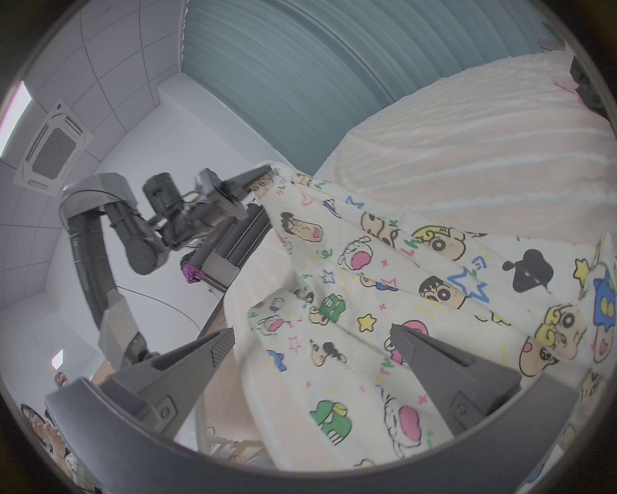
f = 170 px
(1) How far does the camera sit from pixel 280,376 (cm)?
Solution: 20.4
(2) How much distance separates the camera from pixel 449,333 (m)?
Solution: 0.096
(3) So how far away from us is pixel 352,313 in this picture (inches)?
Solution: 7.2
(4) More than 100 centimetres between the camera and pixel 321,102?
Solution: yes
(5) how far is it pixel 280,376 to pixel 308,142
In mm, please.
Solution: 2164
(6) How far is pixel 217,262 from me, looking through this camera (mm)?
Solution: 2049
